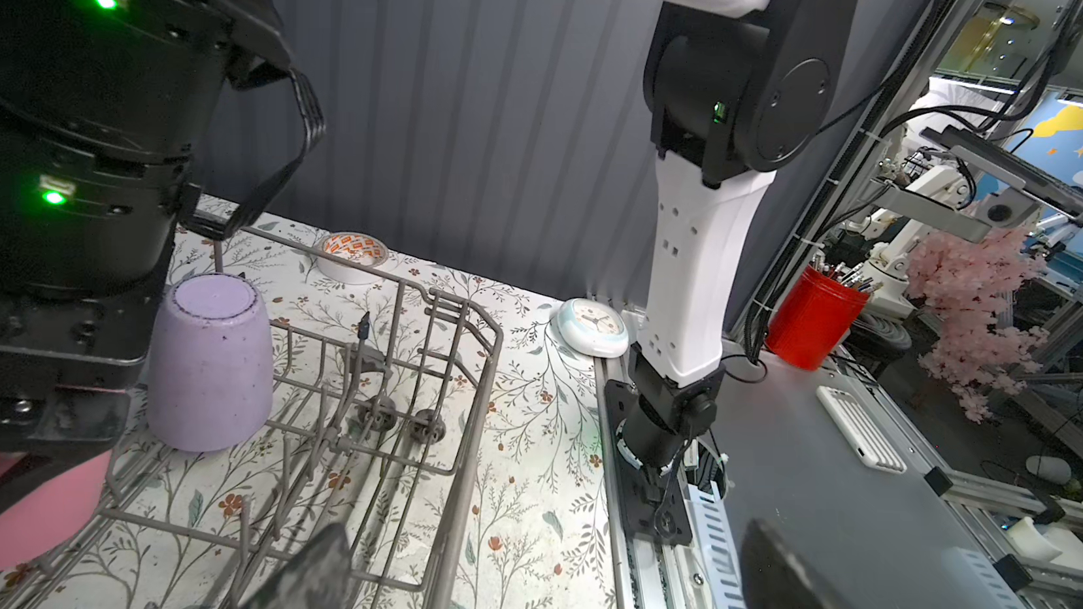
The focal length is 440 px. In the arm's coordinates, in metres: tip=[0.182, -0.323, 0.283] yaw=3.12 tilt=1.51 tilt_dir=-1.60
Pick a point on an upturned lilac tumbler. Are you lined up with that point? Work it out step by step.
Upturned lilac tumbler: at (208, 364)
Where the gripper would land if lowered straight down: below the image
Offset right in the image ≈ -0.187 m
Offset up in the image ≈ 0.170 m
Image right, in the arm's axes = (cos(yaw), sin(yaw)) = (cos(3.12), sin(3.12)) = (-1.000, 0.022)
Image up, in the arm's axes = (-sin(yaw), cos(yaw)) = (-0.022, -1.000)
Move = offset right · image right + offset up · image up = -0.187 · (-1.000, 0.022) + 0.170 · (-0.022, -1.000) = (0.183, -0.174) m
New position = tip + move = (0.182, -0.323) + (0.183, -0.174) = (0.365, -0.497) m
Length of the move = √(0.183² + (-0.174)²) = 0.253 m
Lined up (within 0.02 m)? 0.253 ≥ 0.02, so no
